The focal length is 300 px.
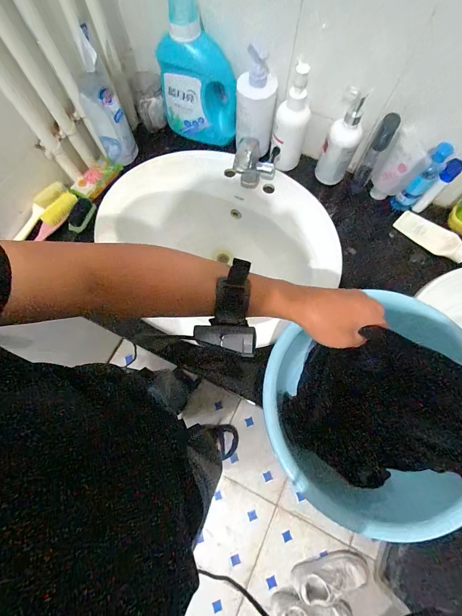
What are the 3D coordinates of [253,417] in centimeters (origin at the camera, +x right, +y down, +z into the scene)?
(9.5, 45.7, 127.3)

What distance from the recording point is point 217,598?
1.12 meters

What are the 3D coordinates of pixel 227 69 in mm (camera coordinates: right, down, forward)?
(-6, -448, 534)

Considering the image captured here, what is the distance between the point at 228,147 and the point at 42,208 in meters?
0.45

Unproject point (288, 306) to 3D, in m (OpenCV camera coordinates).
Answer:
(0.064, -0.002, 0.325)

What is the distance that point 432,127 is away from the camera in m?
0.52

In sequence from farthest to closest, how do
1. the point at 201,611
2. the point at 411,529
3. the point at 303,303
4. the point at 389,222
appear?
the point at 201,611 > the point at 389,222 > the point at 411,529 > the point at 303,303

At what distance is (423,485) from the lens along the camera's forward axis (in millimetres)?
428

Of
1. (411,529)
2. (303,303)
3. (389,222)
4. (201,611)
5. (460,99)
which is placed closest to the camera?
(303,303)

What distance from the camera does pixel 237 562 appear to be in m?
1.15

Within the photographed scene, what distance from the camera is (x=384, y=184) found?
62.7cm

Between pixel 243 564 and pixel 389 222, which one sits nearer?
pixel 389 222

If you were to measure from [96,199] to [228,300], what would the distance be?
20.52 inches

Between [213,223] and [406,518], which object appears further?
[213,223]

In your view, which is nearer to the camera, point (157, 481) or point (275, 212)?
point (157, 481)

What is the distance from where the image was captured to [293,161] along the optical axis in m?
0.67

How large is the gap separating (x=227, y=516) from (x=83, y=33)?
1.50 m

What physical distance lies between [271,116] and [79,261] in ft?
1.71

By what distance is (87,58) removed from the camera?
1.936 ft

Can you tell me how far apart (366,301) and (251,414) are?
104.5 cm

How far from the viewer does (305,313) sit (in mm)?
328

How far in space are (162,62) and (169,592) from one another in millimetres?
825

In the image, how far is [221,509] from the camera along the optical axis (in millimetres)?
1210
